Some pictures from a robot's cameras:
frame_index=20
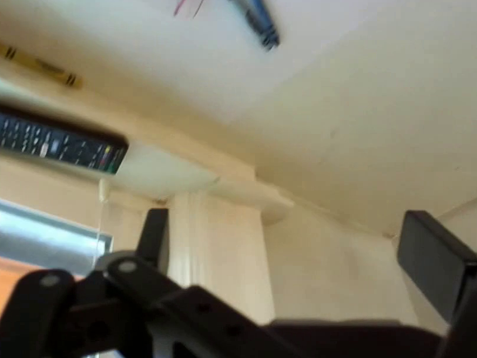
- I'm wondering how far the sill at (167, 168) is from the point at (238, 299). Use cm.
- approx 15.5 centimetres
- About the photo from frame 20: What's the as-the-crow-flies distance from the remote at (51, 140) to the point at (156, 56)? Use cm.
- Approximately 12.9 centimetres.
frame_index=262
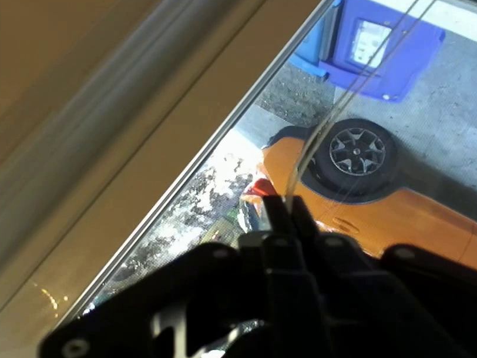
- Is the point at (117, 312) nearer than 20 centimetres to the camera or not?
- yep
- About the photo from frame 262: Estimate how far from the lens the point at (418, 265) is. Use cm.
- That's 12.0 centimetres.
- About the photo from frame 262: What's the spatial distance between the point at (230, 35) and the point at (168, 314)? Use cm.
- 24.4 centimetres
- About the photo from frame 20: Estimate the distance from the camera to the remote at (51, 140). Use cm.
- Looks like 38.6 centimetres.
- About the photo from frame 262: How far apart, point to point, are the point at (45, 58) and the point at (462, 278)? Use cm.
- Straight line: 23.2 centimetres.
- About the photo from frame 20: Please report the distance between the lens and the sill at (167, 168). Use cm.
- Maybe 45.7 centimetres.
